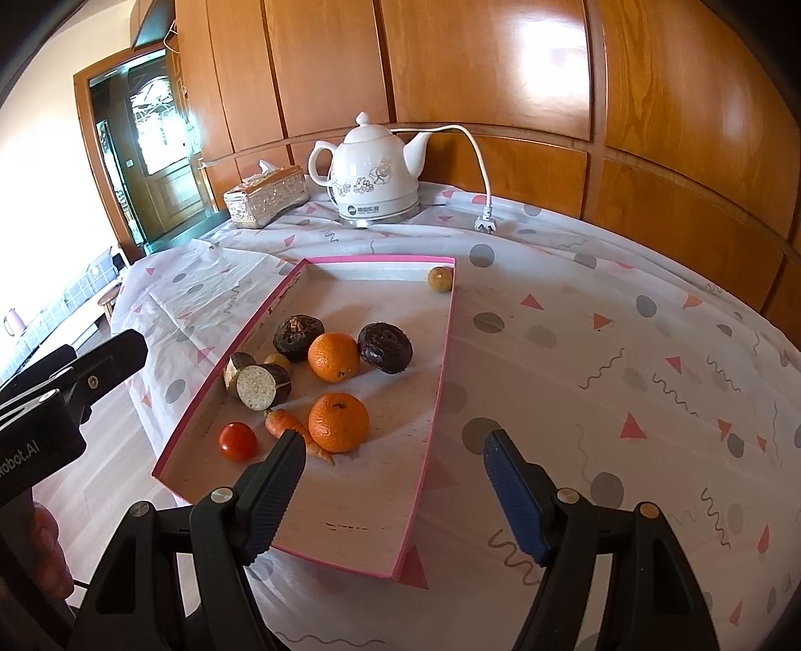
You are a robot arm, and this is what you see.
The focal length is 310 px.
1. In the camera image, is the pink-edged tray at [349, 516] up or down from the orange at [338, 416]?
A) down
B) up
A
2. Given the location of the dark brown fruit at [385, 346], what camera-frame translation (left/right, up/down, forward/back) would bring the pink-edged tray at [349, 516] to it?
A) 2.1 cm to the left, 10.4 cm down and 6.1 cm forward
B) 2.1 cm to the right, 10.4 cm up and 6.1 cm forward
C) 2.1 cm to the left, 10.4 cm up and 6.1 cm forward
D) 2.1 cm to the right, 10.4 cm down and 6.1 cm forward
B
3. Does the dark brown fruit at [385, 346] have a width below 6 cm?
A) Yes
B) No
A
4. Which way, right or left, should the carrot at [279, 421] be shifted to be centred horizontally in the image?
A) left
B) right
B
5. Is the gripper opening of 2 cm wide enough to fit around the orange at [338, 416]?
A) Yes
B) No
B
